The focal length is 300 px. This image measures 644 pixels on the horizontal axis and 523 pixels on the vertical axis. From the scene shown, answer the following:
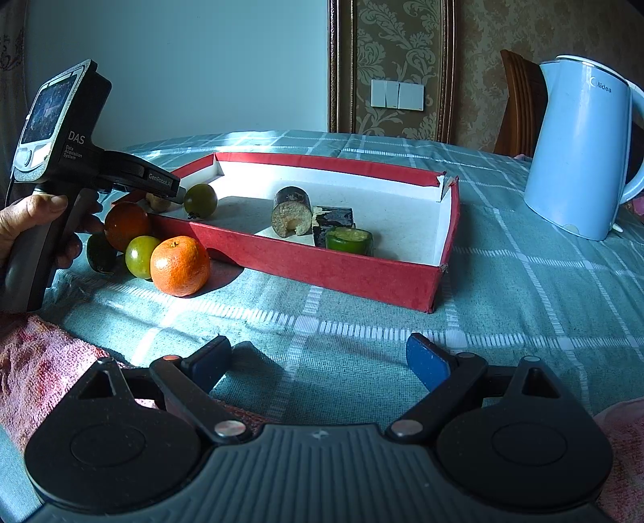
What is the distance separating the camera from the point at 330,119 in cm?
82.6

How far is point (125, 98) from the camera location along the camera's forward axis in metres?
0.767

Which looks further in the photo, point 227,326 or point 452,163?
point 452,163

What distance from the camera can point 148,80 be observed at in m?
0.749

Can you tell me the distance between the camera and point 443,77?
0.761 m

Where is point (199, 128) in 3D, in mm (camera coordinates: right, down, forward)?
(-402, -470, 874)

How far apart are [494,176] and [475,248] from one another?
0.928 feet

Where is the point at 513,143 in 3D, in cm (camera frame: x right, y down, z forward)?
(67.5, -43.6, 82.2)

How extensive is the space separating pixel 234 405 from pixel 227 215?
209mm

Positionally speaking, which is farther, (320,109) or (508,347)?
(320,109)

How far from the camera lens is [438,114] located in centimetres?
83.6

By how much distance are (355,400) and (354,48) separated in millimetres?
914

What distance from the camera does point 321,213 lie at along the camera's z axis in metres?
0.218

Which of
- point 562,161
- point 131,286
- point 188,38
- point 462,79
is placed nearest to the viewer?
point 131,286

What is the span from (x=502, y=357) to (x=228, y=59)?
1.012 m

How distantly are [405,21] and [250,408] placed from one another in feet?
3.338

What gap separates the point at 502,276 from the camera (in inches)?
8.28

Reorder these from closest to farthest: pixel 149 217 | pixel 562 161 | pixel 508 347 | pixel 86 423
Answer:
1. pixel 86 423
2. pixel 508 347
3. pixel 149 217
4. pixel 562 161

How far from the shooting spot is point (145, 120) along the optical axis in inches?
32.62

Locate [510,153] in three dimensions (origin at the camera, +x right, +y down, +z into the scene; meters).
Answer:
(0.674, -0.403, 0.847)

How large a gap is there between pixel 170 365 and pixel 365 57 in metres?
0.938

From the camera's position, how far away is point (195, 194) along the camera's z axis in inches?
10.59

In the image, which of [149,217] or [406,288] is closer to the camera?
[406,288]
